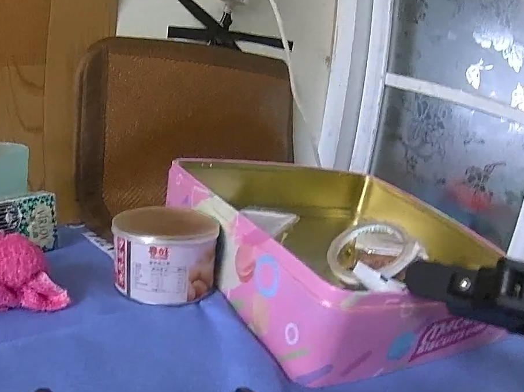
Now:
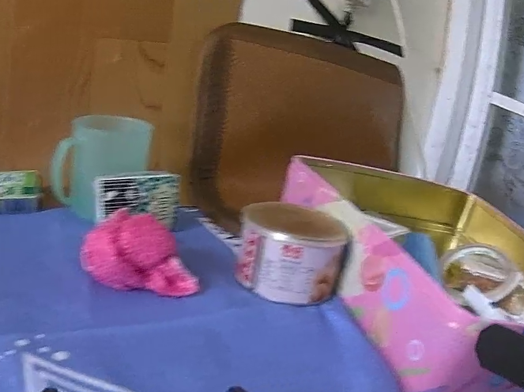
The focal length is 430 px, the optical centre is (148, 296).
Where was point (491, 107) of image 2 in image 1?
[385, 88]
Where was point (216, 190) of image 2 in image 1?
[103, 204]
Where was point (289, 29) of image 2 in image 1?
[167, 36]
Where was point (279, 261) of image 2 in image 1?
[148, 264]
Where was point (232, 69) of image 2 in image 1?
[108, 82]
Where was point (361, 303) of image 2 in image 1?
[239, 295]
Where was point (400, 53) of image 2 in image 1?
[282, 46]
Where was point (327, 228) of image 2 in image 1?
[197, 225]
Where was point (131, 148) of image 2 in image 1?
[11, 172]
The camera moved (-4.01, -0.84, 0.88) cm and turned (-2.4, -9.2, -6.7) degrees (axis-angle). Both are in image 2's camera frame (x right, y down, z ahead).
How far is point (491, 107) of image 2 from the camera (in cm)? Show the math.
In image 1: (385, 88)
Lens distortion: too large to triangulate
Estimated depth: about 50.1 cm
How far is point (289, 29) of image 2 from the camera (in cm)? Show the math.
In image 1: (167, 36)
Lens distortion: too large to triangulate
Estimated depth: about 46.0 cm
